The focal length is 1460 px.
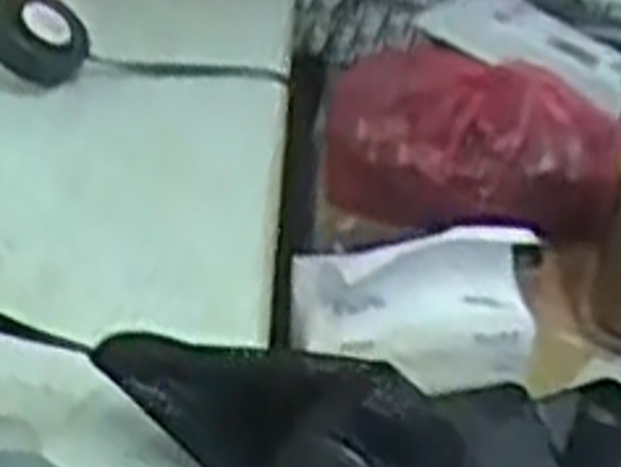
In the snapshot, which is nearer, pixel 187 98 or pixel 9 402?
pixel 9 402

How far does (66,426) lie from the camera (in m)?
0.573

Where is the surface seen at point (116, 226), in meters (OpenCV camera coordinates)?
(-0.086, -0.003, 0.648)

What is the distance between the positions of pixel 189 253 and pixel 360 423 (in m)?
0.161

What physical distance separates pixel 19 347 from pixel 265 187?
0.147 meters

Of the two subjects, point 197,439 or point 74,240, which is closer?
point 197,439

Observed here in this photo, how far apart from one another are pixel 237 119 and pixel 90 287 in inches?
4.41

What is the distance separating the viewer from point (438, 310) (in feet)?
3.190

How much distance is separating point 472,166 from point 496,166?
0.112 ft

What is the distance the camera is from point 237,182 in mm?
655

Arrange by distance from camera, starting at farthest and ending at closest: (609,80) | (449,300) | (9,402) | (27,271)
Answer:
(609,80)
(449,300)
(27,271)
(9,402)

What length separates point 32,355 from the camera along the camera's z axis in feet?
1.879

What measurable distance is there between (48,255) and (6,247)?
2.2 cm

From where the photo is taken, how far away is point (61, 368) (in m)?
0.568

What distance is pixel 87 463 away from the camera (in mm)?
567

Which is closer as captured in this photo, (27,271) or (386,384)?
(386,384)

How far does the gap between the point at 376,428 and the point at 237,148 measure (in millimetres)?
207

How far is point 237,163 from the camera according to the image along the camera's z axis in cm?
65.8

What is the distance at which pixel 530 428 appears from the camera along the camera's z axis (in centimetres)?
91.0

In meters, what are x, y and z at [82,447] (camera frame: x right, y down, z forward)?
(-0.090, 0.084, 0.569)

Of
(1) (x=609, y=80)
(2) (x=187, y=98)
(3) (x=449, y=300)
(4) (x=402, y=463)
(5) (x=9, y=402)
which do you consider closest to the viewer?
(4) (x=402, y=463)

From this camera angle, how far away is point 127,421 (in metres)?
0.554

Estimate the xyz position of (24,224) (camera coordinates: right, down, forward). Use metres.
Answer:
(-0.129, -0.004, 0.655)
